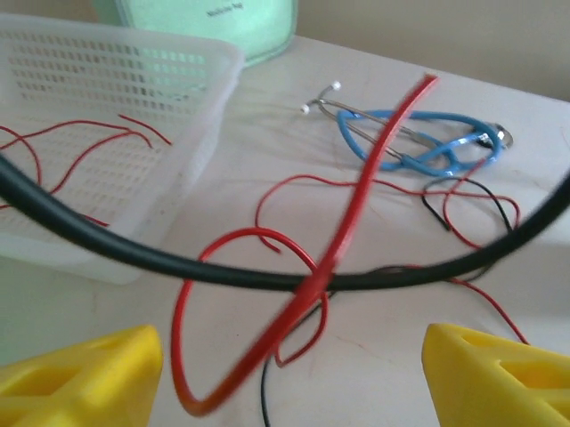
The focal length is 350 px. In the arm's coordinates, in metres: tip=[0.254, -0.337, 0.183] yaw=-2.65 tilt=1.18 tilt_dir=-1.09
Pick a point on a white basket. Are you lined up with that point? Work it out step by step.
White basket: at (199, 134)
Spot straight below the gripper: below the picture
Error right in the picture ~ -0.063 m
Error up in the picture ~ 0.178 m
Picture right, in the arm's axes = (cos(yaw), sin(yaw)) = (cos(-2.65), sin(-2.65)) = (-0.882, -0.472)
Picture up, in the arm's axes = (-sin(yaw), cos(yaw)) = (0.472, -0.882)
Move = error right * picture right + error up * picture up = -0.063 * (-0.882, -0.472) + 0.178 * (0.472, -0.882) = (0.140, -0.127) m
New position = tip + move = (0.254, -0.337) + (0.140, -0.127) = (0.394, -0.464) m
Length of the move = sqrt(0.140**2 + (-0.127)**2) = 0.189 m
Lined up (within 0.02 m)? 0.189 >= 0.02, so no
